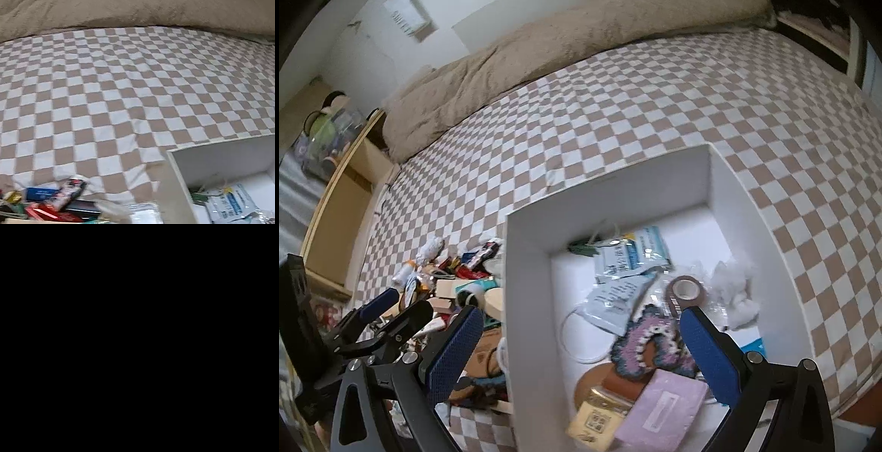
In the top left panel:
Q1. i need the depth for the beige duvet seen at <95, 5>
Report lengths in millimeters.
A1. 798 mm

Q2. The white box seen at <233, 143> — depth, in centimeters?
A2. 28.0 cm

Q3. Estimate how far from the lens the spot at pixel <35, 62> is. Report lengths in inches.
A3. 24.0 in

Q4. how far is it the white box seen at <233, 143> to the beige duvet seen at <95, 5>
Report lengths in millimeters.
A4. 765 mm

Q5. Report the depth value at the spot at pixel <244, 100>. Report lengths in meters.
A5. 0.568 m

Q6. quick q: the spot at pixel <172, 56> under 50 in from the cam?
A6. yes

